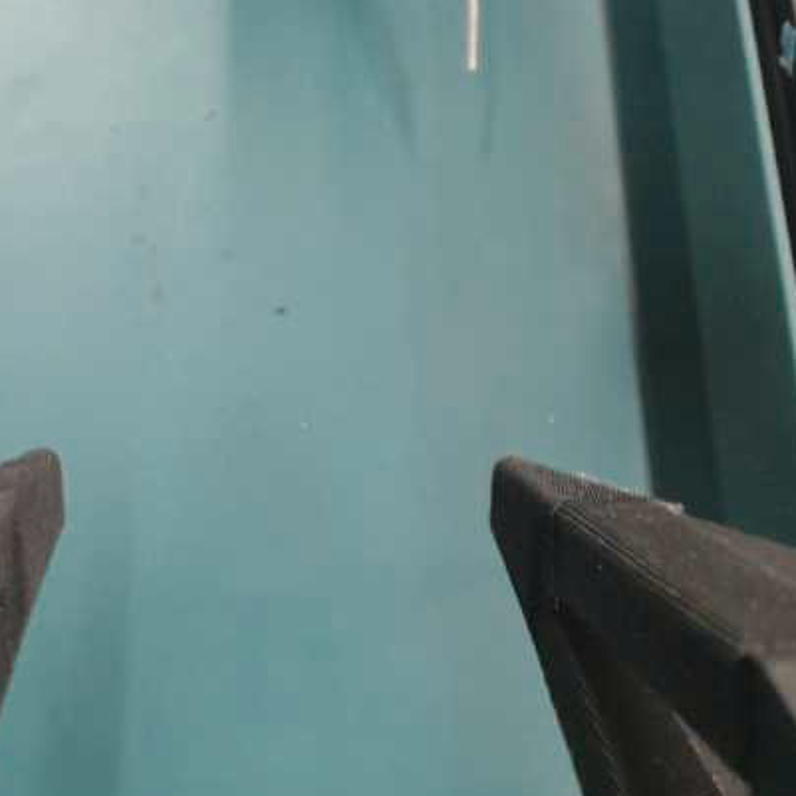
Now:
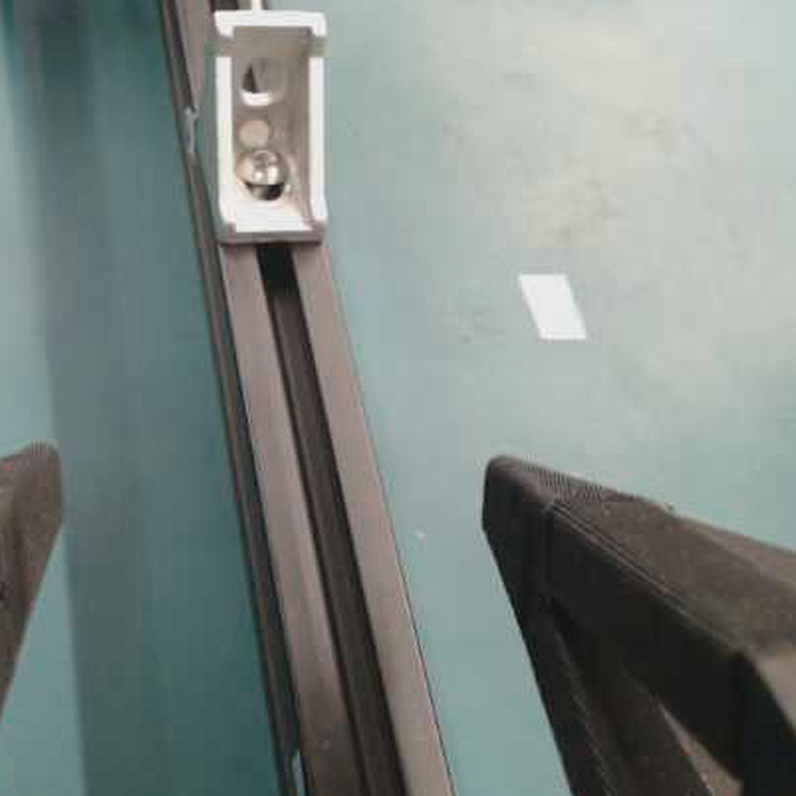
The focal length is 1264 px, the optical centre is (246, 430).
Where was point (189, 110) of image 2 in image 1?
[789, 24]
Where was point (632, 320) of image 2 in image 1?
out of view
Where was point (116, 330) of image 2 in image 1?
[683, 219]
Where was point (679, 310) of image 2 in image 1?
out of view
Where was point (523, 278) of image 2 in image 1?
out of view
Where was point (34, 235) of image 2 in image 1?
[609, 123]
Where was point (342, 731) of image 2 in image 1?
out of view
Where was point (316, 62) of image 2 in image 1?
out of view
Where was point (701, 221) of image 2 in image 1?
out of view
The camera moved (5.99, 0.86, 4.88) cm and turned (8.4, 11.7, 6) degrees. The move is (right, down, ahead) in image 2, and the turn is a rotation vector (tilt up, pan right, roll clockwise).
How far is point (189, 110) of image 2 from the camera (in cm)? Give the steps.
Match in image 1: (789, 24)
Lens distortion: small
Corrected for the turn = (789, 24) rotated by (-8.4, -11.7, -6) degrees = (460, 202)
Disparity in x = 460 − 189 = 271 px
Pixels from centre = 460 − 246 = 214 px
Depth = (focal length × move right − pixels from centre × move ahead) / disparity = (1264 × 5.99 − 214 × 4.88) / 271 = (7571.36 − 1044.32) / 271 = 6527.04 / 271 = 24.1 cm
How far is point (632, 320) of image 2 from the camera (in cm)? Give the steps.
Match in image 1: out of view, so can't triangulate
Estimated depth ≈ 27.0 cm
